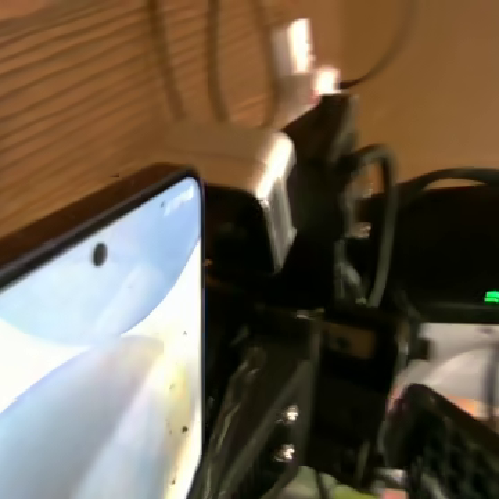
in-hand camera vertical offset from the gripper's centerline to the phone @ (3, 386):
0.028 meters up
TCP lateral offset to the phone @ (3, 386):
0.027 meters to the left
